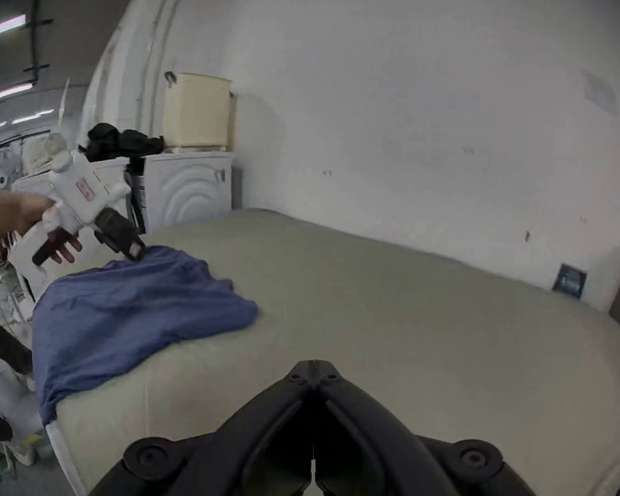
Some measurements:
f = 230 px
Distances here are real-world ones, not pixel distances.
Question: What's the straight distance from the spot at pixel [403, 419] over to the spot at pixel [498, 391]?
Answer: about 19.3 cm

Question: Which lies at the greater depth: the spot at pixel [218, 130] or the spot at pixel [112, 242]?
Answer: the spot at pixel [218, 130]

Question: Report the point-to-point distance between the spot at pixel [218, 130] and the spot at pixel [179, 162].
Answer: about 42.0 cm

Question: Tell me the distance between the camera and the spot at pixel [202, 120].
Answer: about 117.6 cm

